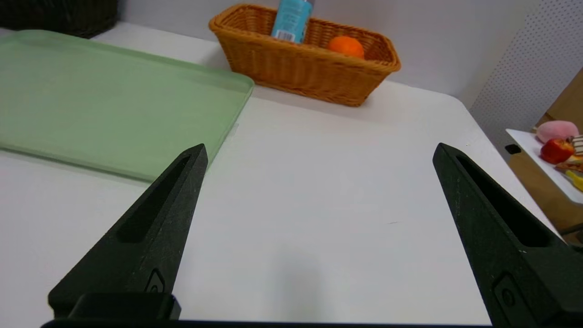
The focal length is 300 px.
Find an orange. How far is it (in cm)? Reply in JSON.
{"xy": [345, 44], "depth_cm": 49.1}
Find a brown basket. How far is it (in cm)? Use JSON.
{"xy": [304, 69], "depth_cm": 45.4}
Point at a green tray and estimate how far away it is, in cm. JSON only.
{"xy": [108, 106], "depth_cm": 36.8}
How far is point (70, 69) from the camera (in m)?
0.420
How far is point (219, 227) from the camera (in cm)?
25.9
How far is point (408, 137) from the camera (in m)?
0.459
